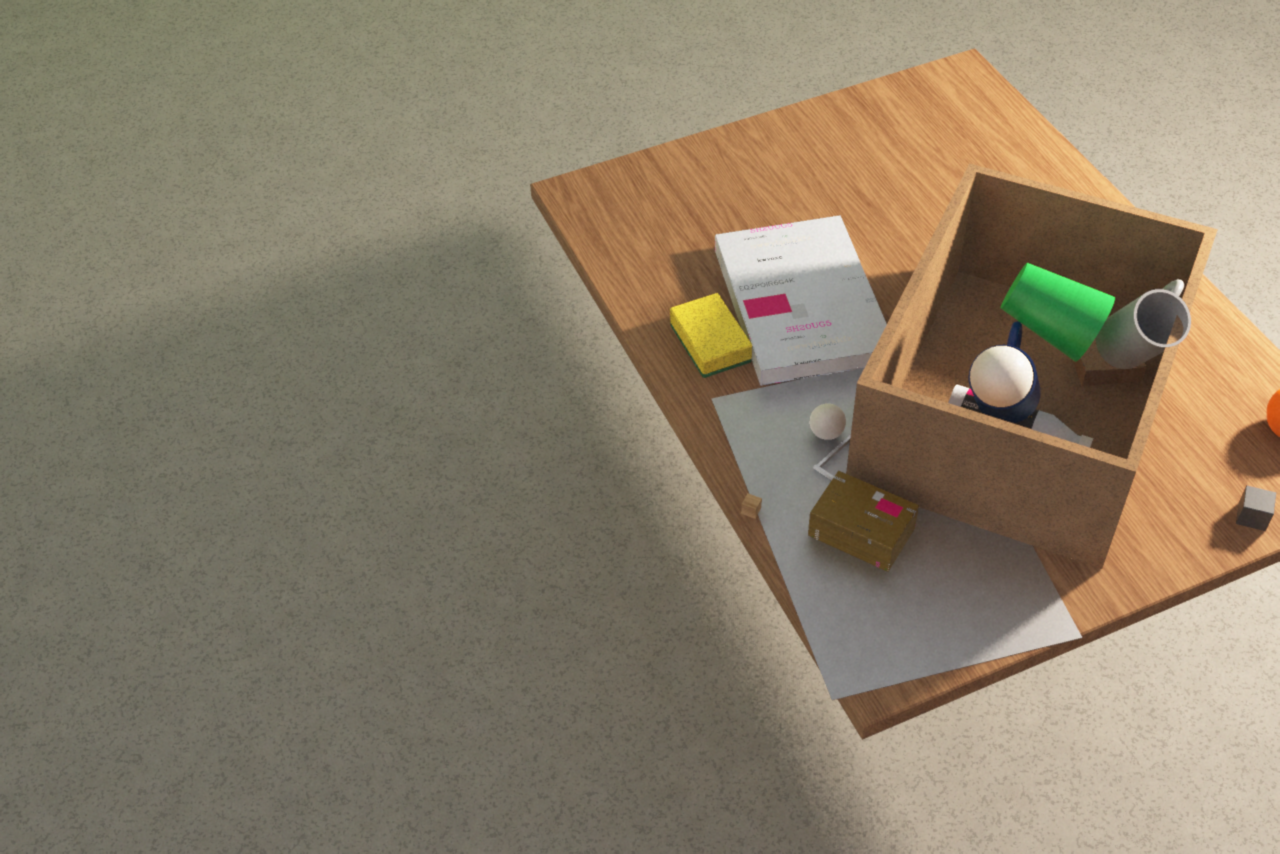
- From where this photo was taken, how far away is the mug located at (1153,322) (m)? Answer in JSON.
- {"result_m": 1.73}
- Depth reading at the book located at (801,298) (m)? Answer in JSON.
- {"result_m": 1.91}
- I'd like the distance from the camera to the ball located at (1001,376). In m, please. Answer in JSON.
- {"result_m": 1.63}
